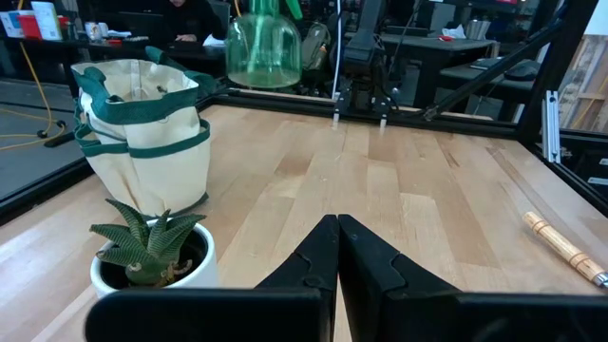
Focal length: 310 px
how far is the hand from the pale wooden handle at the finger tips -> About 0.372 metres.
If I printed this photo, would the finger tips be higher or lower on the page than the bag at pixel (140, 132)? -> The finger tips are lower in the photo.
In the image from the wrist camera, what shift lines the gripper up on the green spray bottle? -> Needs 0.056 metres to the left and 0.076 metres up to point at the green spray bottle.
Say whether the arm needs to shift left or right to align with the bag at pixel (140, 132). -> I'd say left.
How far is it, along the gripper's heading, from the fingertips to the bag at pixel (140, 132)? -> The bag at pixel (140, 132) is 0.158 metres ahead.
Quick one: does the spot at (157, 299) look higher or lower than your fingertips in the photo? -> The spot at (157, 299) is lower in the photo.
